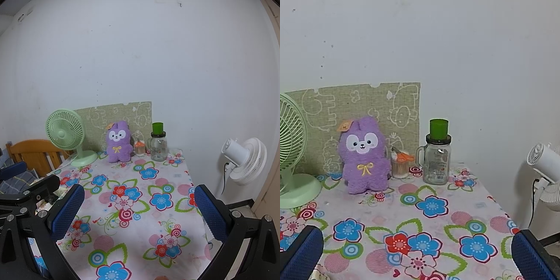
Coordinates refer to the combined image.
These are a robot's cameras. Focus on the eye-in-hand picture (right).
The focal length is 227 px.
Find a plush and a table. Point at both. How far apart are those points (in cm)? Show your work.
Plush: pixel (365, 159), depth ≈ 61.6 cm
Table: pixel (436, 278), depth ≈ 37.8 cm
Offset across the image ≈ 28.2 cm
Depth offset = 61.6 − 37.8 = 23.8 cm
Straight-line distance = √(offset across the image² + depth offset²) = √(28.2² + 23.8²) = 36.9 cm
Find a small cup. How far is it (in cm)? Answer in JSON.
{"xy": [401, 165], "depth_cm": 68.9}
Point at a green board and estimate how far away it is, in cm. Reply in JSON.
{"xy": [362, 112], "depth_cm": 68.0}
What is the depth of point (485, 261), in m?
0.410
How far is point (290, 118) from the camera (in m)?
0.443
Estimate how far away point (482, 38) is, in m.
0.649
